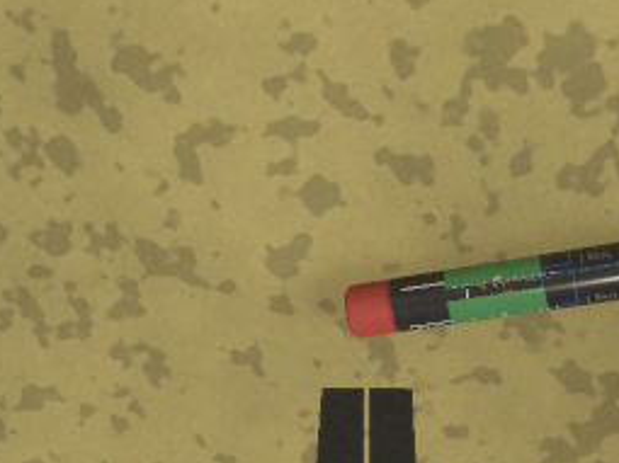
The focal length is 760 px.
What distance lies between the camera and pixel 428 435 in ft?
0.672

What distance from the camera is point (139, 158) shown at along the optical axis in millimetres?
197

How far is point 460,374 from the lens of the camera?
197 mm

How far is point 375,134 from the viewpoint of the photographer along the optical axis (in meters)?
0.180

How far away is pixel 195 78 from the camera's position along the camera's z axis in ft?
0.611

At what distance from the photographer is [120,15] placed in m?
0.185

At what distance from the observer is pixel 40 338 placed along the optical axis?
223mm

